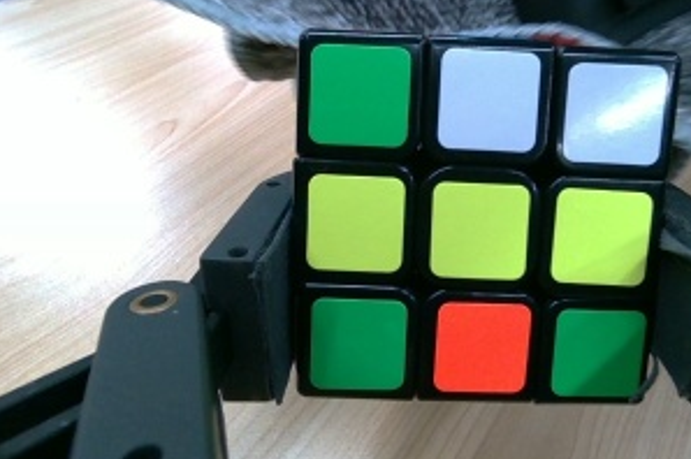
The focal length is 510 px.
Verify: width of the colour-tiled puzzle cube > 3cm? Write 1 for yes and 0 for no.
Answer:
1
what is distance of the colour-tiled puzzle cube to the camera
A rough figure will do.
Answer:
8cm
